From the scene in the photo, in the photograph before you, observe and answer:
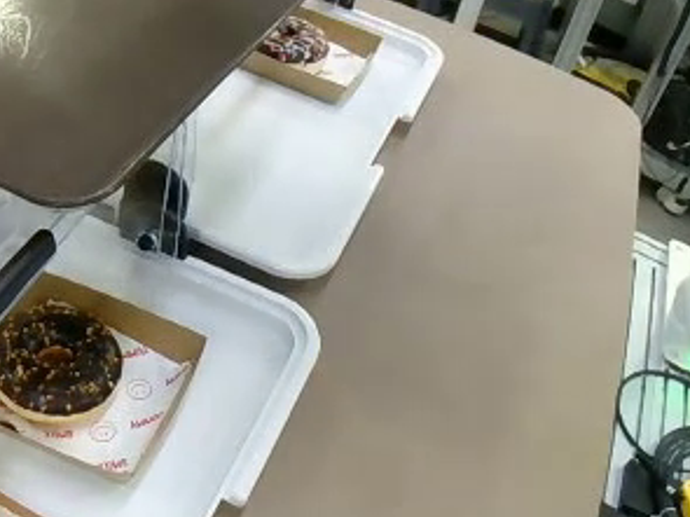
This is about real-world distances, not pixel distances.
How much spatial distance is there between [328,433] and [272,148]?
12.30 inches

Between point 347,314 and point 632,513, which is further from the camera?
point 632,513

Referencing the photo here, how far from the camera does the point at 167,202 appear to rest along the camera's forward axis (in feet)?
2.07

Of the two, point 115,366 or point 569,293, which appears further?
point 569,293

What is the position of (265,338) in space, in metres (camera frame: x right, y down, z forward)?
(-0.060, 0.060, 0.643)

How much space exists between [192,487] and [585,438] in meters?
0.33

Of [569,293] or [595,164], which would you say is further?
[595,164]

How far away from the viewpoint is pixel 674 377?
0.96 metres

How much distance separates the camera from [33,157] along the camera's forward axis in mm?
443

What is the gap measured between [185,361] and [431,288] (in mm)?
240

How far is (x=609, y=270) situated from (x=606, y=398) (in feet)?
0.55

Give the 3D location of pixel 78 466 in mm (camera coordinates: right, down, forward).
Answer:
(-176, 137, 531)

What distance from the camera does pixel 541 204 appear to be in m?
0.88

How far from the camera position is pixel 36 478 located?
0.52 meters

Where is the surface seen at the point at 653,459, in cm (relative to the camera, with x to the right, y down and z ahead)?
(33.2, 20.7, 84.8)

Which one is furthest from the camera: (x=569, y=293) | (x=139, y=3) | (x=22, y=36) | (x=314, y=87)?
(x=314, y=87)

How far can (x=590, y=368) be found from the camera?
2.406ft

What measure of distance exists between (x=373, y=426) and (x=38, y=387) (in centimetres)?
24.7

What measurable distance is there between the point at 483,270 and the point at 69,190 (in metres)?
0.45

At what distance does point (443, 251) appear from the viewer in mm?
784

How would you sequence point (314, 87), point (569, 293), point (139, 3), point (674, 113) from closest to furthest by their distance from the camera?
point (139, 3) < point (569, 293) < point (314, 87) < point (674, 113)

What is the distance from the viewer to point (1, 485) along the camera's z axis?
50.5cm

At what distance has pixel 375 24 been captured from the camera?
39.42 inches
